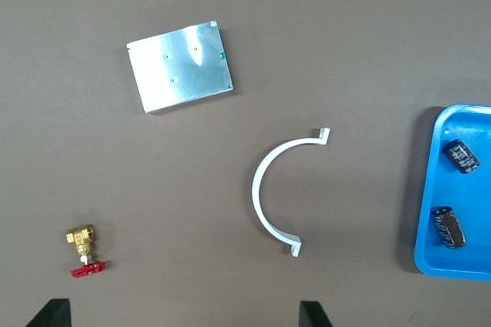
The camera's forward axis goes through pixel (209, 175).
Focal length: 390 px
[request] x, y, z in inches of the white curved strip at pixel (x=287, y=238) relative to the camera (x right, y down, z forward)?
[reply] (4.7, 3.8, 23.2)
[request] Could you estimate the x, y, z coordinates of the dark maroon capacitor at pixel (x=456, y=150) relative to the camera? I'd like them in inches, and the axes are x right, y down, z forward.
[reply] (14.4, -1.5, 22.5)
